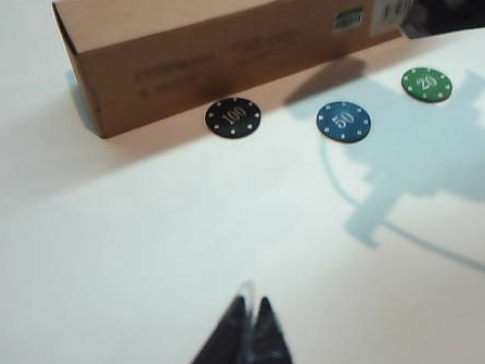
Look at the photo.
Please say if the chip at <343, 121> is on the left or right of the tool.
right
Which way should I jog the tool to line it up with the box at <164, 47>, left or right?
left
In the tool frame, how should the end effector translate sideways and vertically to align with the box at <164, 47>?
7.6 centimeters to the left and 3.0 centimeters down
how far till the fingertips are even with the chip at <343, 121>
about 23.8 centimeters
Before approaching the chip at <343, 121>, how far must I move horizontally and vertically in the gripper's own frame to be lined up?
3.9 centimeters to the right and 8.9 centimeters down
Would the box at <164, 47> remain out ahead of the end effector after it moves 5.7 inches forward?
yep
